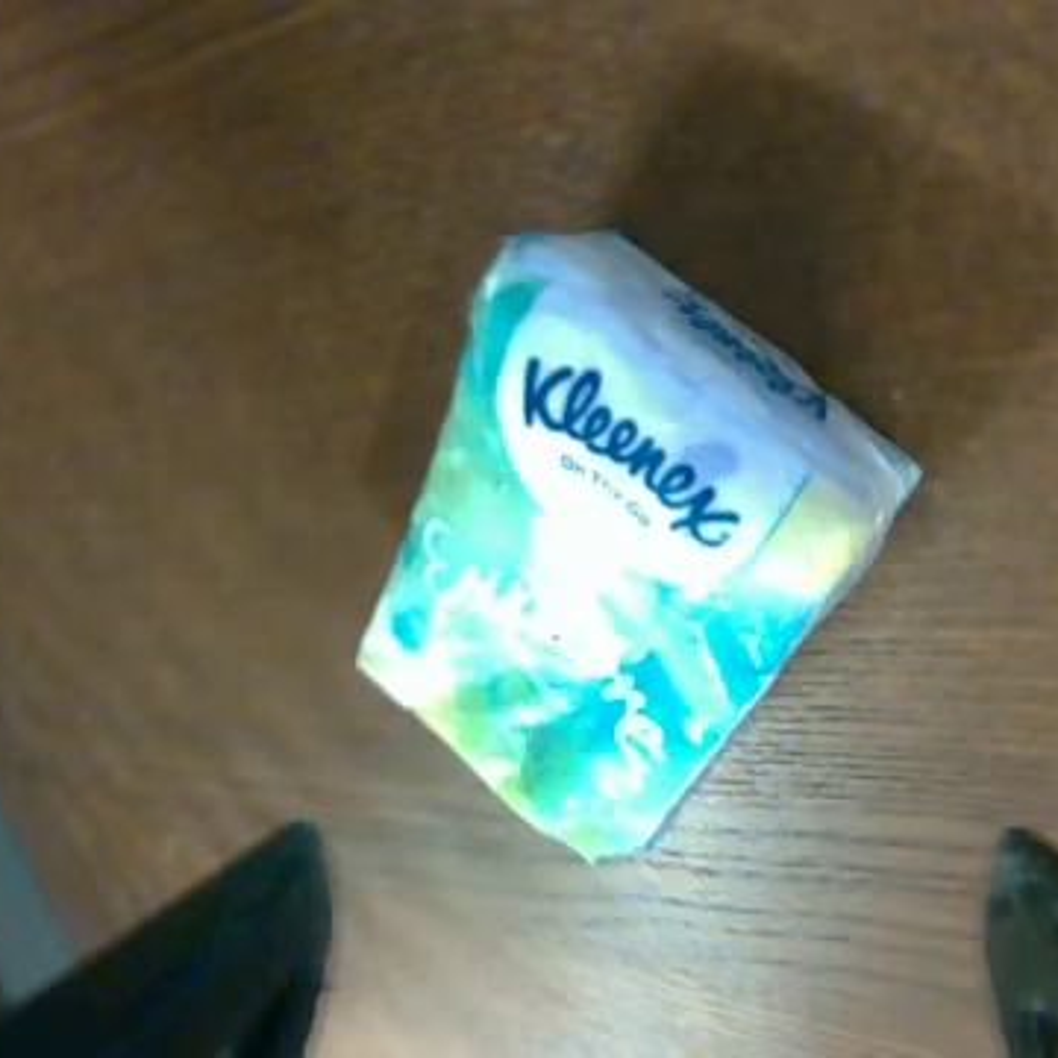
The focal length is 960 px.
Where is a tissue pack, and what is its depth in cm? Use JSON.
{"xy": [665, 495], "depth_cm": 10.8}
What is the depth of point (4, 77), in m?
0.179
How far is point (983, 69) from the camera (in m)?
0.102
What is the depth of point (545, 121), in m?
0.129
